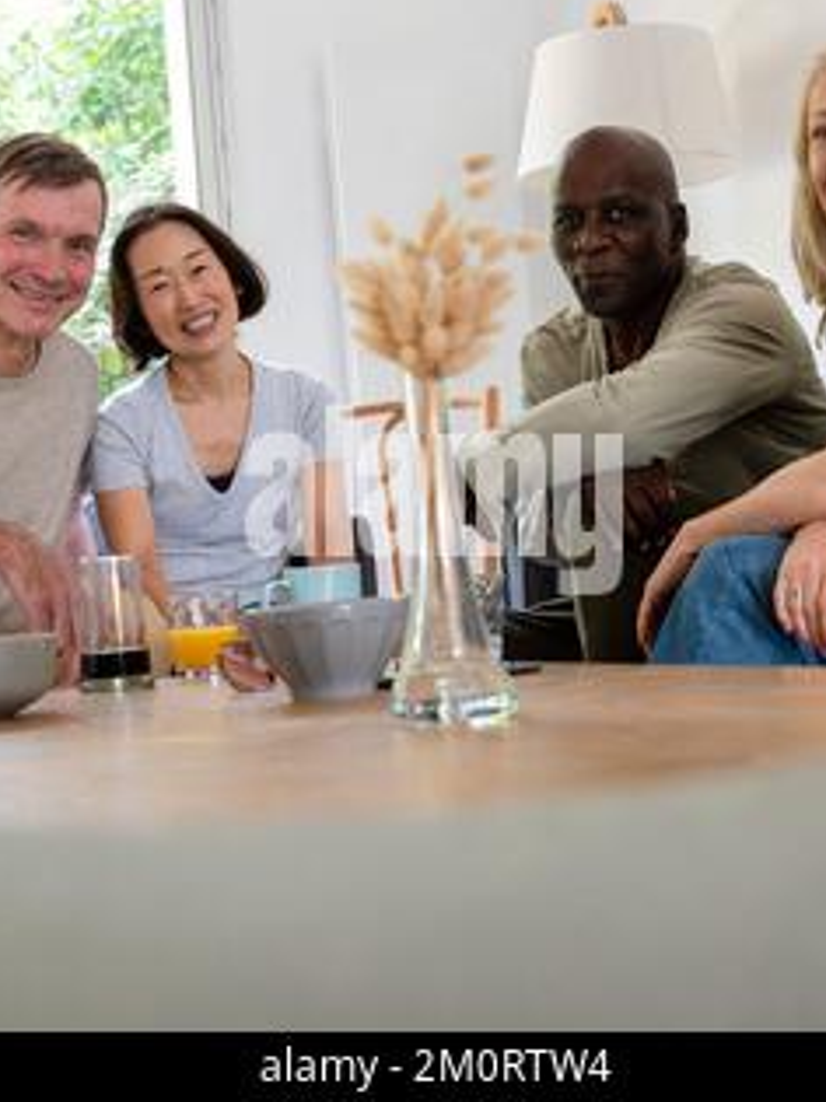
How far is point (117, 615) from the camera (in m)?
1.17
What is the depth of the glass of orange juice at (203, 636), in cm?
120.9
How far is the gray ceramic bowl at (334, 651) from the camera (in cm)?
89.4
